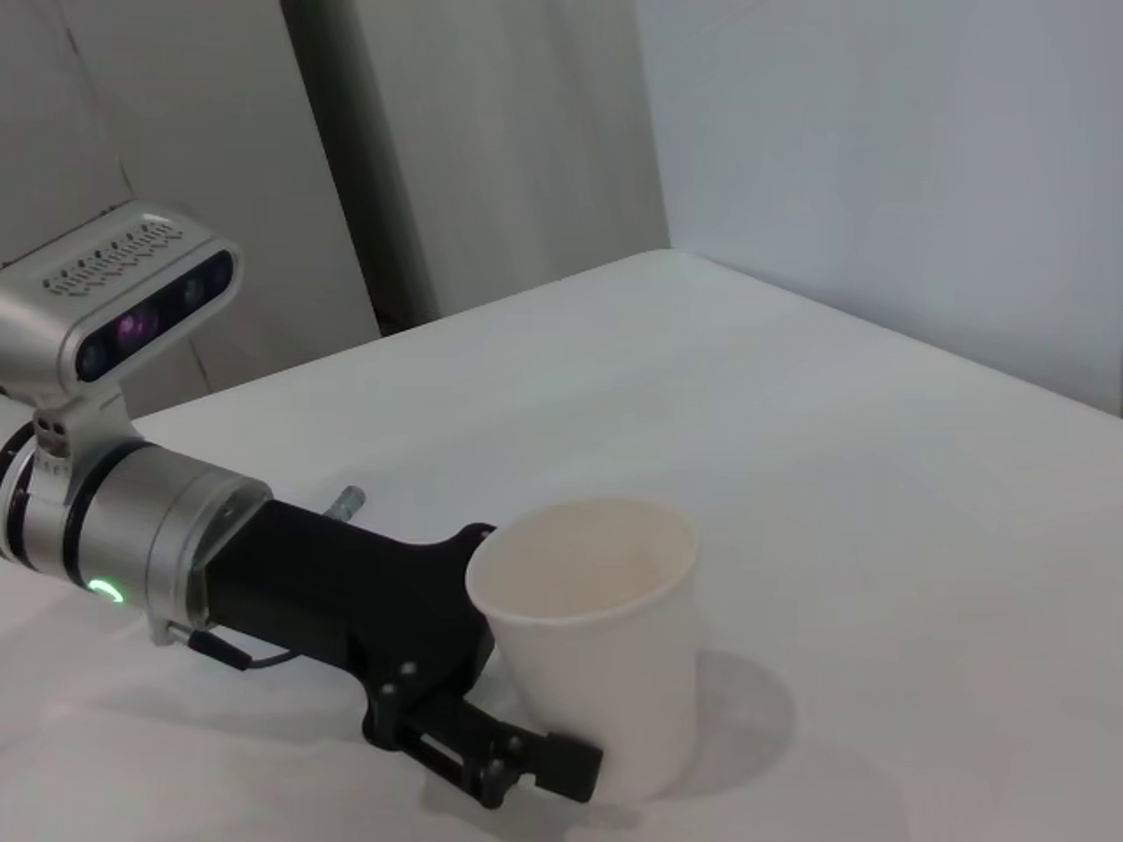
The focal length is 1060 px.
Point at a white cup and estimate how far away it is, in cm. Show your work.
Pixel: (583, 588)
Edges: (553, 507), (682, 766)
Size in pixels = √((682 - 553)² + (766 - 507)²) = 289 px
Actual size ≈ 9.6 cm
Distance from the camera = focal length · actual size / size in pixels = 1060 · 9.6 / 289 = 35.2 cm
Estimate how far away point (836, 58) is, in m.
0.598
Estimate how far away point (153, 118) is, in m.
1.462
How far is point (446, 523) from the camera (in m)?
0.530
